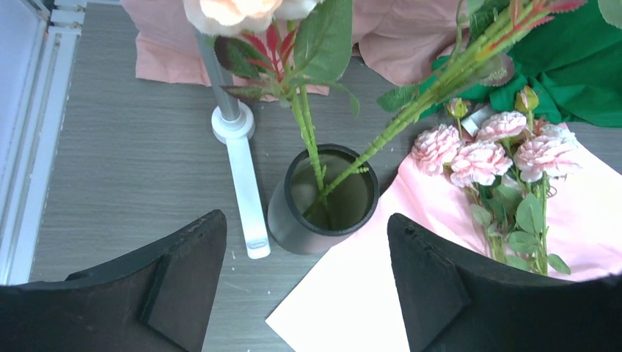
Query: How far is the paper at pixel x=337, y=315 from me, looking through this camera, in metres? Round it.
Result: 0.41m
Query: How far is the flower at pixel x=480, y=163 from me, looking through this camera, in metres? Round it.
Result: 0.41m
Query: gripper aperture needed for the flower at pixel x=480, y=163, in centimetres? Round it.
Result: 8cm
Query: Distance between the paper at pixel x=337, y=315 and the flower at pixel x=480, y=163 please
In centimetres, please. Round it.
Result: 27cm
